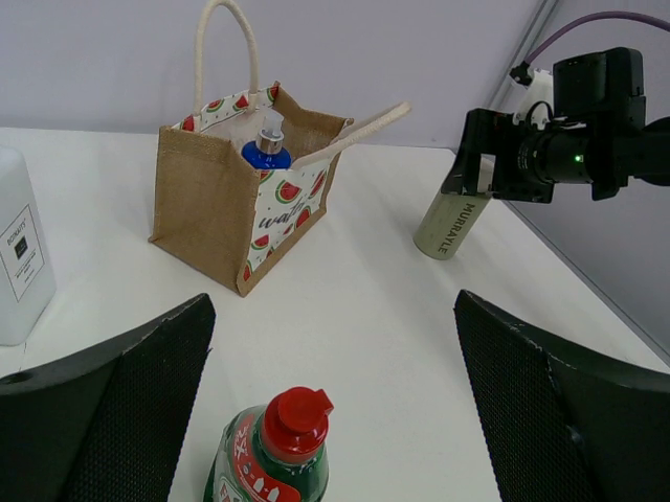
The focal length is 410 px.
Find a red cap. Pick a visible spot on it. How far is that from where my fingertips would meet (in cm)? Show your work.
Where the fingertips would meet: pixel (333, 303), depth ≈ 14.9 cm
Red cap: pixel (294, 429), depth ≈ 17.3 cm
Ahead = object depth - fingertip depth = 17.3 - 14.9 = 2.4 cm
Right of the fingertips ≈ -1.7 cm
Down from the fingertips ≈ 5.6 cm
Distance = √(ahead² + right² + down²) = √(2.4² + (-1.7)² + 5.6²) = 6.3 cm
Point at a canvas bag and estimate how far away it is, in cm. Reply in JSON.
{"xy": [228, 217], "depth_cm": 42.6}
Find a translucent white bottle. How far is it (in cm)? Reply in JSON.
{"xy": [26, 274], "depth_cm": 33.9}
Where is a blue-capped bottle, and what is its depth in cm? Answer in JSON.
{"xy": [266, 154], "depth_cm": 44.1}
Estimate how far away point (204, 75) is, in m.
0.64
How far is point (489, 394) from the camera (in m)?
0.12
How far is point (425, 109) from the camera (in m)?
0.87
